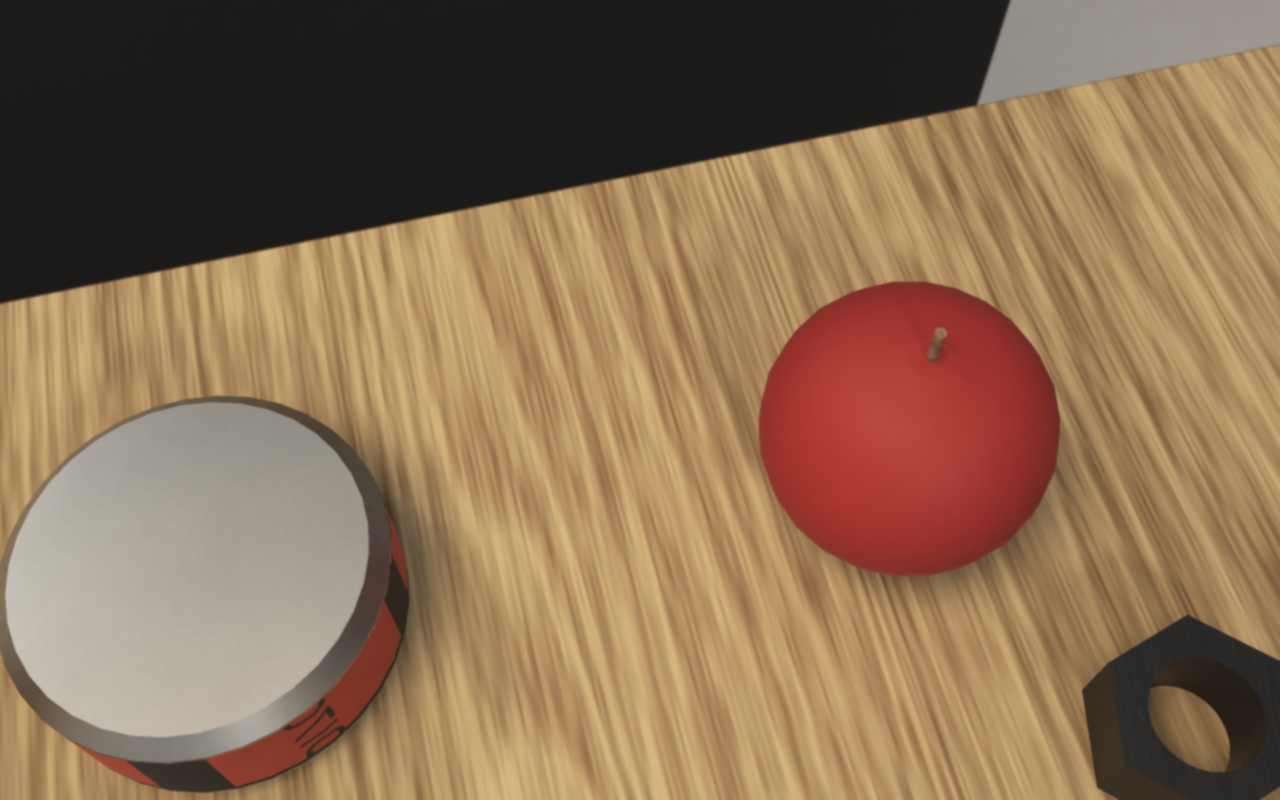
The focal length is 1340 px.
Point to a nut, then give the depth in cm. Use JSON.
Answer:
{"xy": [1205, 675], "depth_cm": 29.8}

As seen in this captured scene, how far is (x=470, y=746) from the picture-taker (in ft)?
0.990

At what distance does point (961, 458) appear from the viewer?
0.274 m

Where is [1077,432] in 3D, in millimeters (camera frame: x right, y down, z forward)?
(112, 8, 340)

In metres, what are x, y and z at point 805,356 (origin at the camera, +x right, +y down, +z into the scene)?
(0.036, -0.009, 0.291)

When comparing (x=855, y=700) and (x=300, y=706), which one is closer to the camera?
(x=300, y=706)

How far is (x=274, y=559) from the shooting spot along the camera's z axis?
0.286 meters

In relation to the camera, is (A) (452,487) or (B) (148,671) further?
(A) (452,487)

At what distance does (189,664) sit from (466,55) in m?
0.455

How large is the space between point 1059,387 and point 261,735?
0.213m

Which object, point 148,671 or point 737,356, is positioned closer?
point 148,671

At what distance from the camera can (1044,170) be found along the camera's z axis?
0.382 metres

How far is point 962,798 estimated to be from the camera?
29.6 centimetres

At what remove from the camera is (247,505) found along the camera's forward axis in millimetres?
293

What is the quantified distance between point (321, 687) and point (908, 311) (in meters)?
0.147

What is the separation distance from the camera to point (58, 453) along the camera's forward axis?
13.32 inches

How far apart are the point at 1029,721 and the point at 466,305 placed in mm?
177

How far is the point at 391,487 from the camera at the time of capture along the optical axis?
333 mm
